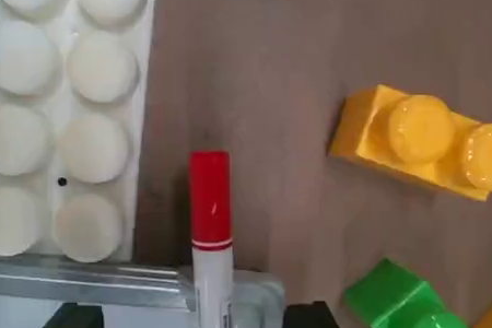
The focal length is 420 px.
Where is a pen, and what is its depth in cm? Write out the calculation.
Pixel: (209, 241)
Endpoints: (195, 295), (230, 294)
Apparent size = √((230 − 195)² + (295 − 294)²) = 35 px
True size ≈ 1.4 cm
Depth = focal length × true size / apparent size = 420 × 1.4 / 35 = 16.8 cm
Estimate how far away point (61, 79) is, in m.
0.166
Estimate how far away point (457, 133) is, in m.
0.169
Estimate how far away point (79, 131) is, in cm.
16.1
